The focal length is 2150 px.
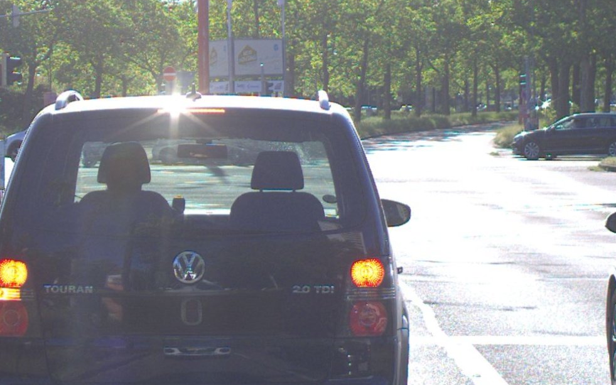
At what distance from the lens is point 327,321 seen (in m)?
8.01

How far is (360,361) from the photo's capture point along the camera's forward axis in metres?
8.04

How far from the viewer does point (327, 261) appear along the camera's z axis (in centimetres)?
800

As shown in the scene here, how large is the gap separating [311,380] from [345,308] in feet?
0.98

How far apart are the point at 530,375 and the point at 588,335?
9.34 feet

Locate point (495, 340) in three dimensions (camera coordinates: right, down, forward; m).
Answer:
(1.33, 1.04, 15.31)

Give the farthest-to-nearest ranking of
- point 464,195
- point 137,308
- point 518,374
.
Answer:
point 464,195
point 518,374
point 137,308

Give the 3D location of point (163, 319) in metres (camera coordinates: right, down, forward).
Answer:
(-0.54, 0.47, 8.07)

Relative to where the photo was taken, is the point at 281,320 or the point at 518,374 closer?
the point at 281,320

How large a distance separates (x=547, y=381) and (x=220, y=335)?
509 centimetres

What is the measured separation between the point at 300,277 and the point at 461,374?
17.6 feet

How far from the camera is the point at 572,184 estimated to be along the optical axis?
45.9 meters

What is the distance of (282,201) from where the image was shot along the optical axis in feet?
26.4

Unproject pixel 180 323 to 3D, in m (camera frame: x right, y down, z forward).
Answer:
(-0.48, 0.48, 8.01)

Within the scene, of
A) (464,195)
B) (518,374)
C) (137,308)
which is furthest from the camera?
(464,195)

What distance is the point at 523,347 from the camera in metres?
14.7

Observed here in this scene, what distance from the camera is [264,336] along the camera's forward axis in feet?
26.5

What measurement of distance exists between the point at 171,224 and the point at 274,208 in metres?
0.49

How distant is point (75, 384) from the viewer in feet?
26.2

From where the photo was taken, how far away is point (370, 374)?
7971mm

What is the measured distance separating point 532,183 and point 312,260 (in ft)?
126

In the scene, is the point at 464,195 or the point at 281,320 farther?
the point at 464,195
